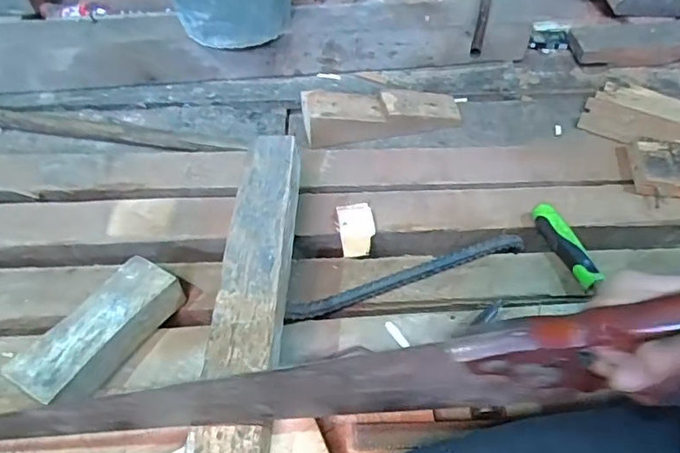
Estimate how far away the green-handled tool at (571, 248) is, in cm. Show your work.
Edges: (536, 205), (596, 287)
Physical span across the view ~ 12.4 cm
Span in the image = sqrt((596 - 536)**2 + (287 - 205)**2) = 102 px
Focal length ~ 510 px
Depth = focal length * physical span / span in the image = 510 * 12.4 / 102 = 62.0 cm
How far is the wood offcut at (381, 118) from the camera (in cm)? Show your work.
Edges: (302, 120), (461, 118)
Physical span across the view ~ 28.5 cm
Span in the image = sqrt((461 - 302)**2 + (120 - 118)**2) = 159 px
Depth = focal length * physical span / span in the image = 510 * 28.5 / 159 = 91.4 cm
